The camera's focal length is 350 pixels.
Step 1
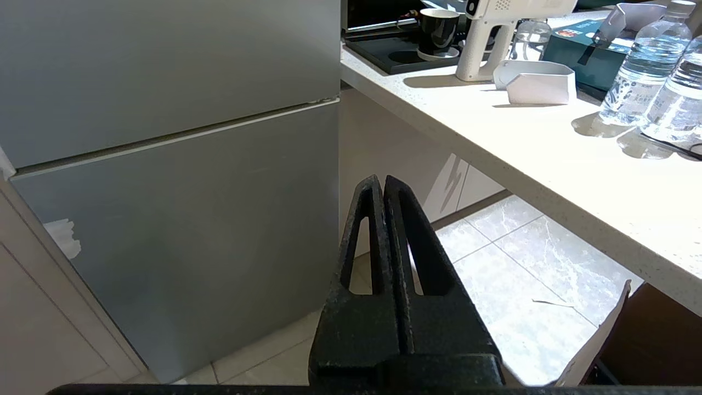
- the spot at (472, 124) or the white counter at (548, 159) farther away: The spot at (472, 124)
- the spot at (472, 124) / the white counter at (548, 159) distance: 143 mm
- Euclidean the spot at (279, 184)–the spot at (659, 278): 714 mm
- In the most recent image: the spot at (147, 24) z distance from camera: 547 mm
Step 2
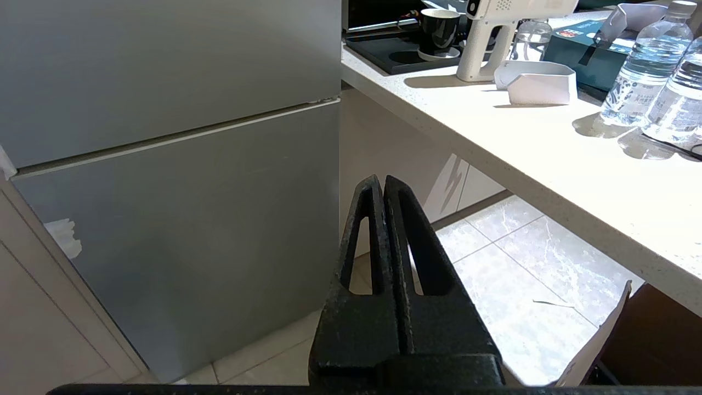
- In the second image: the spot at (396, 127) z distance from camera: 1090 mm
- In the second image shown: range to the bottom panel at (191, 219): 786 mm
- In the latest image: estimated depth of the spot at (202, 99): 657 mm
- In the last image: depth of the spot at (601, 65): 727 mm
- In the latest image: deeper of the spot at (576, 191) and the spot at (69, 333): The spot at (69, 333)
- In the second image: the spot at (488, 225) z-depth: 1649 mm
